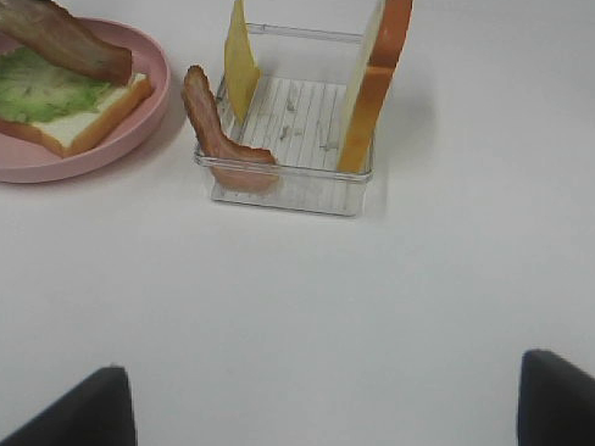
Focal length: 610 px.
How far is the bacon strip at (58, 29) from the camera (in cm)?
48.8
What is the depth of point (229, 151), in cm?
45.0
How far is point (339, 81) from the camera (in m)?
0.585
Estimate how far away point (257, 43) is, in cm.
56.5
